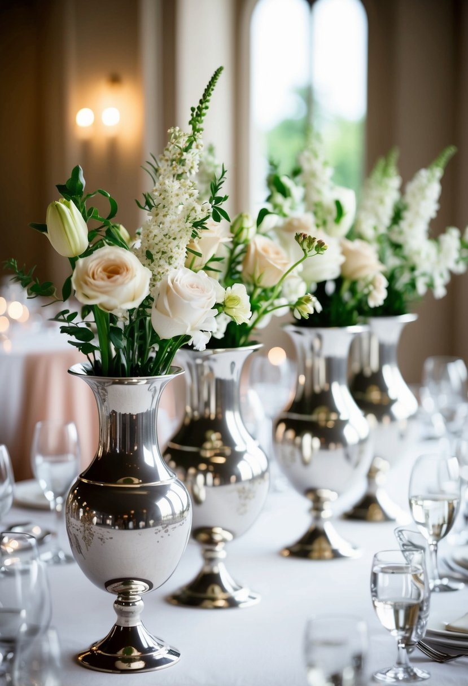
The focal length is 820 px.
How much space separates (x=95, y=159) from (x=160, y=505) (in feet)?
21.3

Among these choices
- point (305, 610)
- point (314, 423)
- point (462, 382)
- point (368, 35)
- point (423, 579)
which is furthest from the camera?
point (368, 35)

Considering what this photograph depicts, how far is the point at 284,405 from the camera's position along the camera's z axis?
203cm

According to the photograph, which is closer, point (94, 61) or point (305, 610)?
point (305, 610)

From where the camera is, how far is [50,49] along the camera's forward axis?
7.50m

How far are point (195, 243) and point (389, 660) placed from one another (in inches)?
24.1

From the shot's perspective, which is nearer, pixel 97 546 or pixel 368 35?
pixel 97 546

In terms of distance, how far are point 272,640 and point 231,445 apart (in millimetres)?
308

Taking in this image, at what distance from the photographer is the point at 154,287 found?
1.02 m

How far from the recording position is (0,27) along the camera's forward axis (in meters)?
7.64

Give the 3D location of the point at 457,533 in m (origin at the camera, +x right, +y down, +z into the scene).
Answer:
(0.42, 0.36, 1.54)

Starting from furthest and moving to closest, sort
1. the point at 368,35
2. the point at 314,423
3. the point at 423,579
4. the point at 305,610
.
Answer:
the point at 368,35 → the point at 314,423 → the point at 305,610 → the point at 423,579

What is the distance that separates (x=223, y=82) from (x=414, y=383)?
9.25 feet

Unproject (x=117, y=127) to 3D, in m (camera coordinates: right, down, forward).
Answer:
(-0.98, -1.81, 6.92)

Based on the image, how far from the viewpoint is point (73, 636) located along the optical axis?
3.70 feet

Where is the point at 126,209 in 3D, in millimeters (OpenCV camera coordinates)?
(-889, -1101, 6801)

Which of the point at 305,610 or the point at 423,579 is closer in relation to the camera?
the point at 423,579

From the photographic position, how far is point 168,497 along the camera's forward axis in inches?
41.5

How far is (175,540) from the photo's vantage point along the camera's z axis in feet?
3.46

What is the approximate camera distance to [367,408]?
171cm

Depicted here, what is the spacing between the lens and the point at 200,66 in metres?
6.48

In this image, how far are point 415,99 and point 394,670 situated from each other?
5.73 m

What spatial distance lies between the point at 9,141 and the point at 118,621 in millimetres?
7395
